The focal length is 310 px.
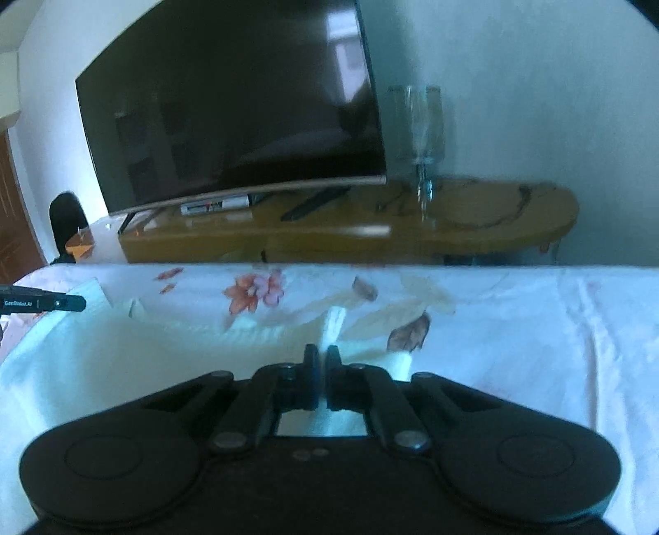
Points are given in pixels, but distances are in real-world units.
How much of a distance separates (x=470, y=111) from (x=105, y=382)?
3.059 feet

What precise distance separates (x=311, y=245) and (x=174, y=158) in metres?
0.562

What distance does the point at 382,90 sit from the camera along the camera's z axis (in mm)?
729

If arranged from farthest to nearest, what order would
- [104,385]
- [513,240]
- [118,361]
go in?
[513,240] > [118,361] > [104,385]

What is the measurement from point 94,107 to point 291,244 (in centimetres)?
103.3

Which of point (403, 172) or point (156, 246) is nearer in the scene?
point (403, 172)

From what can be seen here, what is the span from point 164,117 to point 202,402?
958mm

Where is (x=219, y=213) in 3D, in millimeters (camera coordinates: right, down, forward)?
(-317, -206, 874)

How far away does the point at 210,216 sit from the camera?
2.874 ft

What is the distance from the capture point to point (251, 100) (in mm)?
636

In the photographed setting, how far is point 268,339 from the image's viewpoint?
0.689ft

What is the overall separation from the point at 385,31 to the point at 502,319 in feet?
2.769

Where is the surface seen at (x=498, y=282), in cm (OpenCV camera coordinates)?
(14.8, 0.1, 23.0)

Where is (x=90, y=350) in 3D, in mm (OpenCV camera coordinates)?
(-221, 65, 222)

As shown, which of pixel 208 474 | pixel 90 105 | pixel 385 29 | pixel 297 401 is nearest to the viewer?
pixel 208 474

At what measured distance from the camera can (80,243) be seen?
3.526 feet

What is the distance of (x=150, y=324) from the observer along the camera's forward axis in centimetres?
25.2

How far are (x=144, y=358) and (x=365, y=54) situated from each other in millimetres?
643

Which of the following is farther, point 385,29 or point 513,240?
point 385,29

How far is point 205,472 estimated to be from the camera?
46 mm

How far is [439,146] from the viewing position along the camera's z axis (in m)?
0.687

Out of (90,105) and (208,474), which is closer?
(208,474)

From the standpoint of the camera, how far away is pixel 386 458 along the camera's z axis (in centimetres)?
5.2
